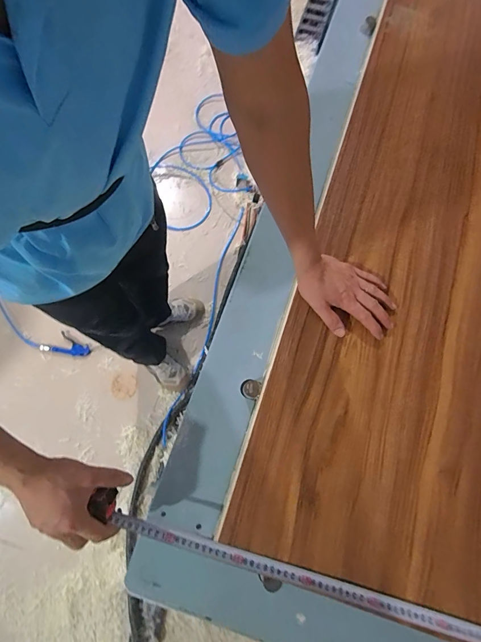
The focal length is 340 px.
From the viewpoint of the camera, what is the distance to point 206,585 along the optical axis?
1.699 ft

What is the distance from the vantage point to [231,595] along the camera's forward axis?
0.517 m

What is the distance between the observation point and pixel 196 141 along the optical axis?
1.619 m

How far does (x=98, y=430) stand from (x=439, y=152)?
1322 millimetres

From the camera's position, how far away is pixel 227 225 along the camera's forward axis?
1.517 meters

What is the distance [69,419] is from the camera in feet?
4.069

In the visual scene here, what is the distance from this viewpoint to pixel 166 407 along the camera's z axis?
4.212 feet

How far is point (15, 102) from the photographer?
0.213 meters

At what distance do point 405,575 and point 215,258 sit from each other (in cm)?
121.9

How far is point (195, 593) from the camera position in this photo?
51.0 centimetres

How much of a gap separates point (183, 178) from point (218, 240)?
34.6 cm

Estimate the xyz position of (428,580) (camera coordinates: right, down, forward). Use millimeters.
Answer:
(266, 368, 477)

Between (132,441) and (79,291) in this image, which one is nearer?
(79,291)

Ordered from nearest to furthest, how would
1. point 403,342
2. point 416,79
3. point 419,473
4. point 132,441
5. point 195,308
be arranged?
point 419,473 < point 403,342 < point 416,79 < point 132,441 < point 195,308

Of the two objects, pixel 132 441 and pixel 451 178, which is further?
pixel 132 441

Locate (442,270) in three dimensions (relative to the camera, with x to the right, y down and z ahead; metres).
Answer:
(0.366, -0.091, 0.613)

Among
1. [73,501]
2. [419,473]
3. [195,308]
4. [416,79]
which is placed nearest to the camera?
[73,501]

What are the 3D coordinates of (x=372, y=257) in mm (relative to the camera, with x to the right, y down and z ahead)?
(240, -115, 611)

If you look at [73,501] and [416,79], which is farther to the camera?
[416,79]

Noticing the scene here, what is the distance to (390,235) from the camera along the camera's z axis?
630mm

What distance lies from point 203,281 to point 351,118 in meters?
0.862

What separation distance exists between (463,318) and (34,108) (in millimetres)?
666

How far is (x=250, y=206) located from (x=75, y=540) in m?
1.282
